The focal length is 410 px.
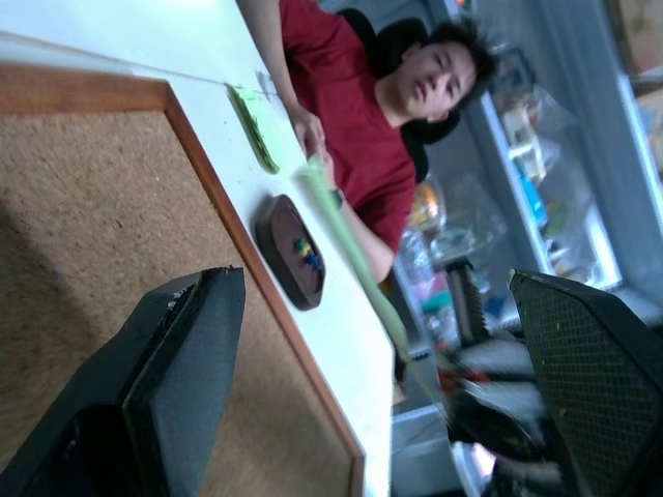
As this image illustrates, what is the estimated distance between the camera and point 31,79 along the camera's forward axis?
15.7cm

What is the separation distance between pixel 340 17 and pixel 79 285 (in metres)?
0.945

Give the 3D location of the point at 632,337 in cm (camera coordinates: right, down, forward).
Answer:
(5.0, 1.4, 6.7)

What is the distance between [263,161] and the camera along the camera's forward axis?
0.407m

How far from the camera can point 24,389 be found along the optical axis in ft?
0.370

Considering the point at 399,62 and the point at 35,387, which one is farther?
the point at 399,62

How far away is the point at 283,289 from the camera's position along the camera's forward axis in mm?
329

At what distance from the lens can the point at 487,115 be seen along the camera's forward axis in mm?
1136

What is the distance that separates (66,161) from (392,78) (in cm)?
87.7

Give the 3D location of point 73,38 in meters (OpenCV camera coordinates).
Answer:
(-0.125, -0.103, 0.195)

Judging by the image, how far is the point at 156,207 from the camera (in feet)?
0.655

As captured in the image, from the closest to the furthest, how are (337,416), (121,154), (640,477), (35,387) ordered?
(640,477) → (35,387) → (121,154) → (337,416)

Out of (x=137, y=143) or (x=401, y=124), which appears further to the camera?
(x=401, y=124)

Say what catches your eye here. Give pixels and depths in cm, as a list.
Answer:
- tray (290, 253): 34.3 cm

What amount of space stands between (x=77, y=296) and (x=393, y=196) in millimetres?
865

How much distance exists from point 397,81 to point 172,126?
777 millimetres

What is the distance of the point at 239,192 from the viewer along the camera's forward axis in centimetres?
31.9

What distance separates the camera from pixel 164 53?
281 mm
